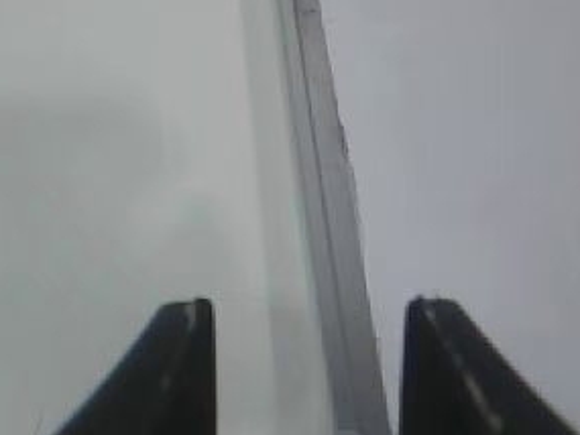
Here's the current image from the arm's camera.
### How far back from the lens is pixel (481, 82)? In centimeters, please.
Close to 40 centimeters.

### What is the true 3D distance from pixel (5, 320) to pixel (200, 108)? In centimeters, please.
About 11 centimeters.

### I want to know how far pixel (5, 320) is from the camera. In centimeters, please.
Around 35 centimeters.

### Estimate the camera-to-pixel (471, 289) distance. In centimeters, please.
That's 35 centimeters.

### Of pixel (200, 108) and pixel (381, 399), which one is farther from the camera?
The more distant is pixel (200, 108).

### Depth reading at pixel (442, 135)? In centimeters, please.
38 centimeters, roughly.

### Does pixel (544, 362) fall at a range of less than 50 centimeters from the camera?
Yes

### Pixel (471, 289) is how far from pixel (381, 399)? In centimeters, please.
Somewhere around 5 centimeters.

